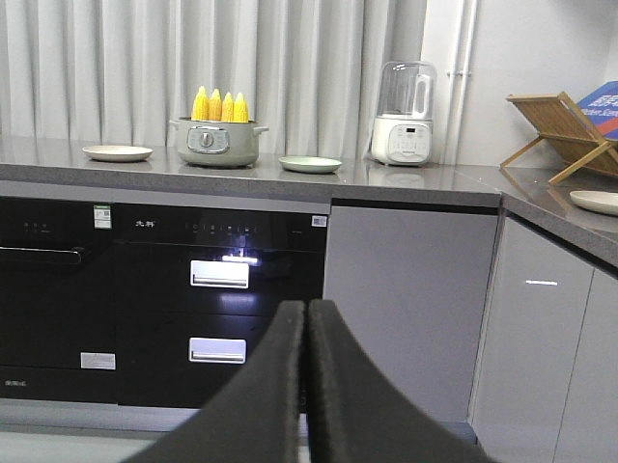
i wonder if the pot at (215, 144) is wider than 1 foot
No.
Need to know how long the pot at (215, 144) is before moving on. Report lengths in feet. Answer in a sentence.
The longest side of the pot at (215, 144) is approximately 0.8 feet.
Guess how far the corn at (200, 103) is from the lens. Report lengths in feet. Answer in a sentence.
The corn at (200, 103) is at a depth of 4.9 feet.
